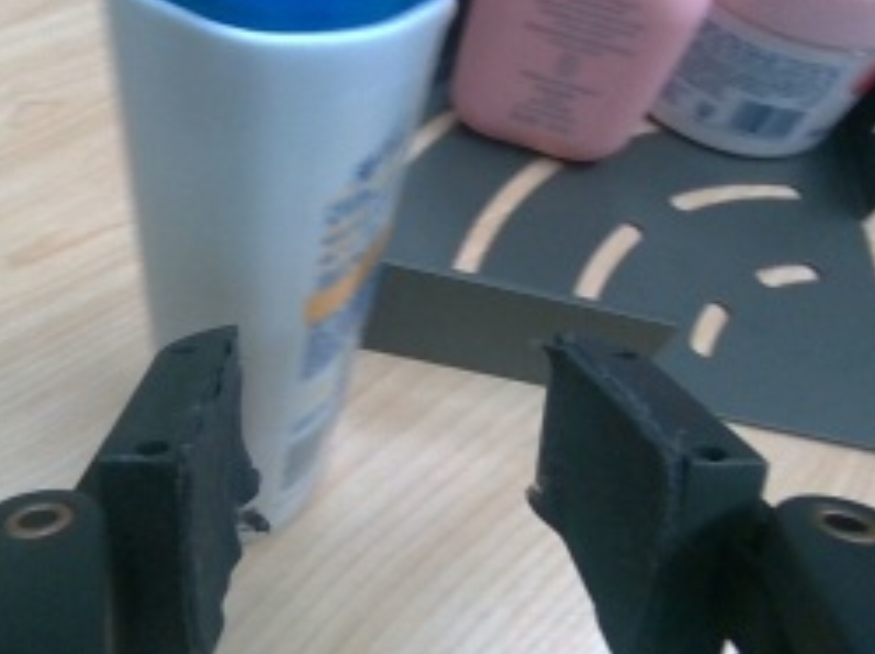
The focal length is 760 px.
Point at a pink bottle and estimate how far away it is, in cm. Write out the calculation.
Pixel: (586, 12)
Edges: (470, 10), (677, 62)
Size in the image = √((677 - 470)² + (62 - 10)²) = 213 px
Physical size ≈ 6.8 cm
Distance from the camera = focal length · physical size / size in the image = 760 · 6.8 / 213 = 24.3 cm
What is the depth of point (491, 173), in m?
0.278
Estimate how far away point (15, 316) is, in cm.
22.3
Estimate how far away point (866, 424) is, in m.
0.236
